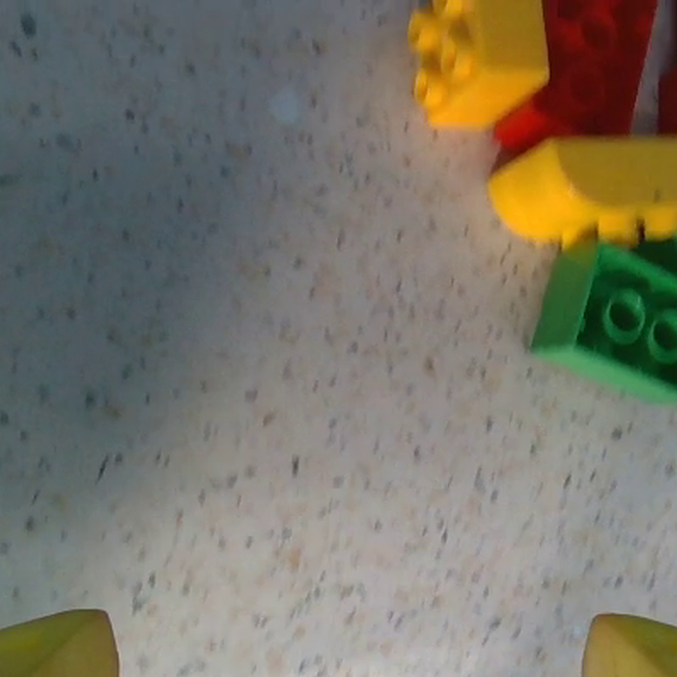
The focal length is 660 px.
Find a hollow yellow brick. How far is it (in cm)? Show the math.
Position in the image: (608, 187)
Edge pixels: (614, 139), (616, 242)
Apparent span = sqrt((616 - 614)^2 + (242 - 139)^2) = 103 px
Physical span ≈ 2.7 cm
Distance from the camera = focal length * physical span / apparent span = 660 * 2.7 / 103 = 17.3 cm
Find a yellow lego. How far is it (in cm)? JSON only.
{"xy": [481, 50], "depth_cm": 15.8}
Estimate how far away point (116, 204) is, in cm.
16.1
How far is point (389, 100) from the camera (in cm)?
18.3
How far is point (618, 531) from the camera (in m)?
0.207
